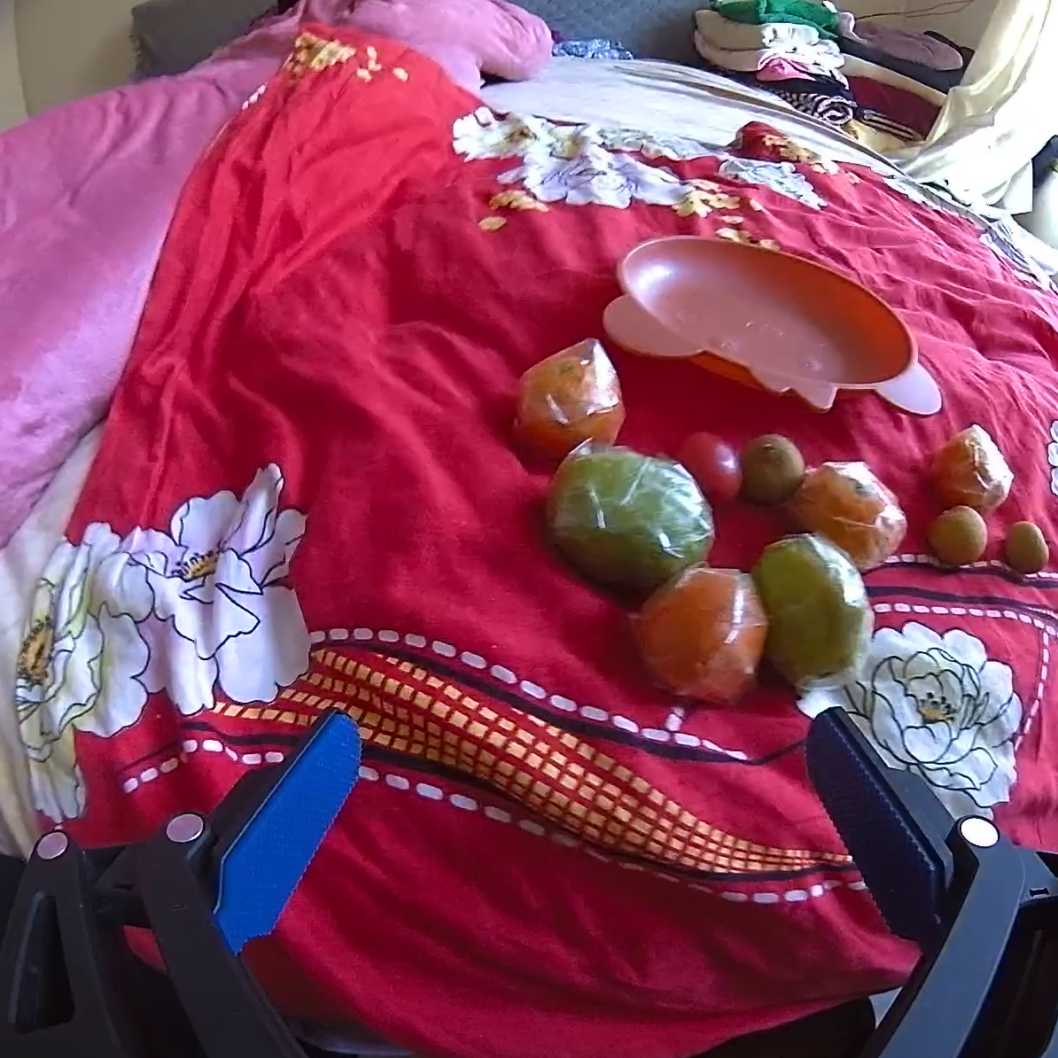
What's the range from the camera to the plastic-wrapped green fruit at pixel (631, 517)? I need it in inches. Roughly 6.4in.
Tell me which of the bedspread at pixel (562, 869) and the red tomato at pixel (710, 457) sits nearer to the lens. The bedspread.
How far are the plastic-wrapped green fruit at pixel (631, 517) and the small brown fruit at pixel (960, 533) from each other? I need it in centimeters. They're about 14.6cm apart.
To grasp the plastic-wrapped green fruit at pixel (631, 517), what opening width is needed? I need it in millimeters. It measures about 53mm.
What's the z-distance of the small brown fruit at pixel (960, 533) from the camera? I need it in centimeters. I'd say 18.7cm.
